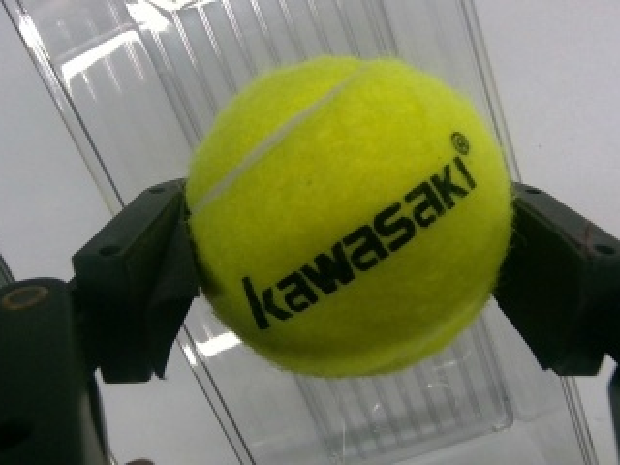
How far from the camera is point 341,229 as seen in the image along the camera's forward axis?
7.4 cm

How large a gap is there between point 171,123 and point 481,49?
0.128 metres

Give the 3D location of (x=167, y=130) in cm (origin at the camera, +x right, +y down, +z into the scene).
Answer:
(-5.9, -4.2, 17.4)

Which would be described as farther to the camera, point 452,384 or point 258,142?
point 452,384

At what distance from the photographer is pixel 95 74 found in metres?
0.170

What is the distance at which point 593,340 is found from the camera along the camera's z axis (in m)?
0.078

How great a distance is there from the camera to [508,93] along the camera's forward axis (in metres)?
0.167

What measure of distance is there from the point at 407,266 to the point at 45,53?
17.2 centimetres

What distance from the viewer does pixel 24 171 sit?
0.181 meters

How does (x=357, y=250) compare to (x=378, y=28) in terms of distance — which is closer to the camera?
(x=357, y=250)

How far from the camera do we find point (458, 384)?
200 millimetres

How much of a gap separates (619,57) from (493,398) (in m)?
0.159

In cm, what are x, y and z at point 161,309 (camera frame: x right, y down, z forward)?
(-2.8, 1.5, 8.1)

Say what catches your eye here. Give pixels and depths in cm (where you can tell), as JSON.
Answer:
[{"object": "yellow tennis ball", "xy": [351, 219], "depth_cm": 7.3}, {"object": "clear plastic tray", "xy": [154, 78]}]

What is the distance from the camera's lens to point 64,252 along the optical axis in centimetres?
18.9

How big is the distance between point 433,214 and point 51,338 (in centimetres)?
6.4

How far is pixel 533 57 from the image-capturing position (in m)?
0.163

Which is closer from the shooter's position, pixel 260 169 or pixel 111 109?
pixel 260 169
